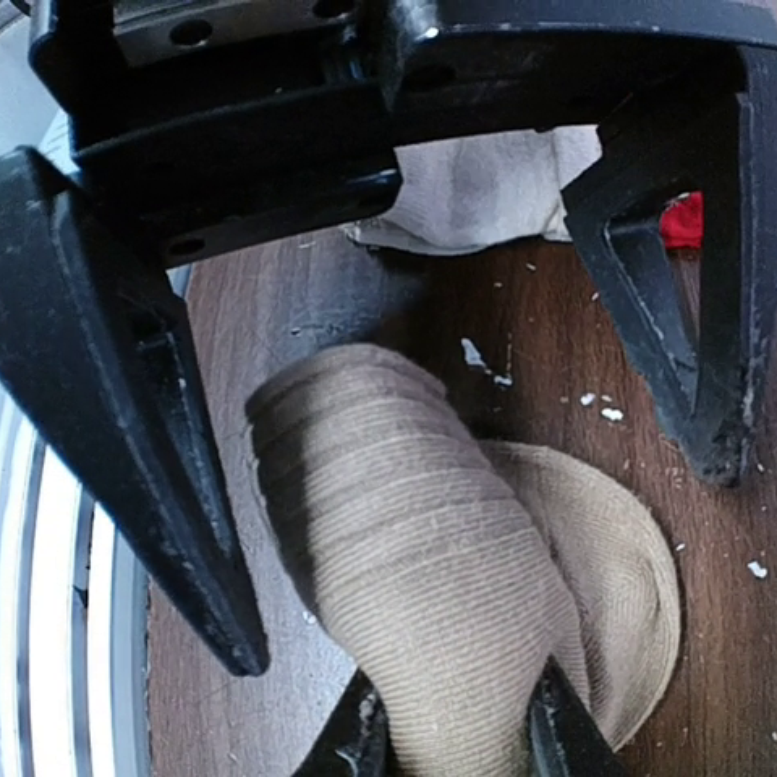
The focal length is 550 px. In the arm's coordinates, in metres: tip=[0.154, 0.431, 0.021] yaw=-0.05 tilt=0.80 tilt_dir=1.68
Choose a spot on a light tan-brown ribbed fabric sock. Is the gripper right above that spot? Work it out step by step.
Light tan-brown ribbed fabric sock: pixel (457, 562)
Where the gripper would land: (460, 679)
Offset right in the picture ≈ 0.005 m
Offset up in the picture ≈ 0.021 m
Picture right, in the arm's axes = (cos(yaw), sin(yaw)) = (cos(-0.05), sin(-0.05)) = (0.999, -0.050)
Picture up, in the arm's axes = (-sin(yaw), cos(yaw)) = (0.050, 0.999)
Move = offset right * picture right + offset up * picture up = 0.005 * (0.999, -0.050) + 0.021 * (0.050, 0.999) = (0.006, 0.021) m
Goal = tip + move = (0.154, 0.431) + (0.006, 0.021) = (0.160, 0.452) m
Distance to move = sqrt(0.006^2 + 0.021^2) = 0.022 m
Lined up (within 0.02 m)? 0.022 >= 0.02, so no
